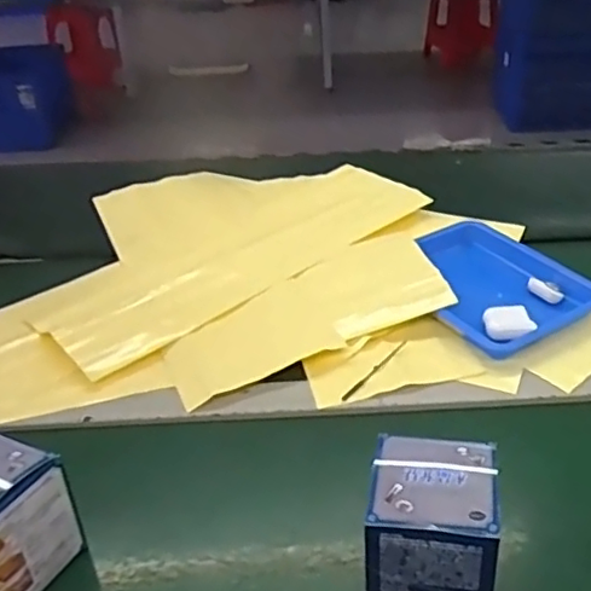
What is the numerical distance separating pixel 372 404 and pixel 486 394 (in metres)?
0.11

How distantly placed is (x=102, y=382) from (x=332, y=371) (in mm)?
224

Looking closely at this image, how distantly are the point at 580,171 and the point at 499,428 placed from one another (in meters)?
0.56

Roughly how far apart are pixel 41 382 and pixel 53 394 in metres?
0.02

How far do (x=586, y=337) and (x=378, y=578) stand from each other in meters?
0.36

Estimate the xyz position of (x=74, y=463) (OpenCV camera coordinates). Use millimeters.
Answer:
(-197, 151, 666)

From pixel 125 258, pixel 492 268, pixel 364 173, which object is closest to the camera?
pixel 492 268

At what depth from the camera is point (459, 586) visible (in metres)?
0.43

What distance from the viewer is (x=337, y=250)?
0.85m

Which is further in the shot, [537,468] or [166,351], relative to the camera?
[166,351]

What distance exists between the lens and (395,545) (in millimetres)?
432

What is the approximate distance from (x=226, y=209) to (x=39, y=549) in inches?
21.38

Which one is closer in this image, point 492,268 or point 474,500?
point 474,500

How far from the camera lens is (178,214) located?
38.35 inches

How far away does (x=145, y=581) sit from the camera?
2.315 ft

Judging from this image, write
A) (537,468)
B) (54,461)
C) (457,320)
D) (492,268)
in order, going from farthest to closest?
(492,268)
(457,320)
(537,468)
(54,461)

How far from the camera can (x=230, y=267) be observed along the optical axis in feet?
2.73

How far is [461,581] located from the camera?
432 millimetres

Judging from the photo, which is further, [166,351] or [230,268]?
[230,268]

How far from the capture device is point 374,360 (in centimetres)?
70.1

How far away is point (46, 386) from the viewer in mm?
717

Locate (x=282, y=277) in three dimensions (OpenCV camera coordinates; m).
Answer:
(-0.013, -0.021, 0.814)

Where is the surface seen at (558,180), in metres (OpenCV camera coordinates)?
(0.400, -0.174, 1.036)
